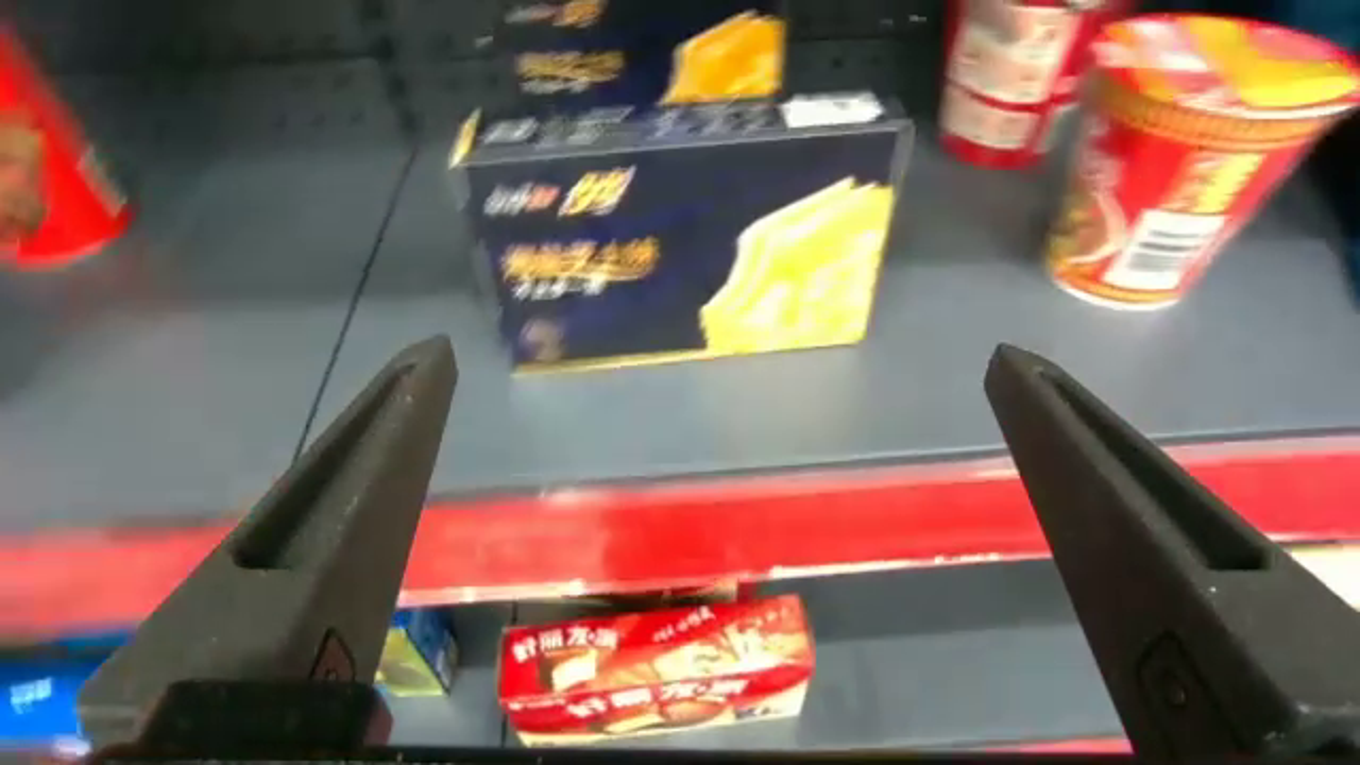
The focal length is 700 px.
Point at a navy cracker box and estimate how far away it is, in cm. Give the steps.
Position in the image: (676, 224)
Edge pixels: (477, 245), (888, 220)
Size in the image = sqrt((888 - 477)**2 + (245 - 220)**2) = 412 px
Real size ~ 16.9 cm
Distance from the camera = focal length * real size / size in the image = 700 * 16.9 / 412 = 28.7 cm
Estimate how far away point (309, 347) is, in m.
0.336
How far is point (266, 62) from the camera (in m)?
0.429
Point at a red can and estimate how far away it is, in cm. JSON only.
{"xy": [64, 205], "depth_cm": 37.3}
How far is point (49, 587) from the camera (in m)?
0.276
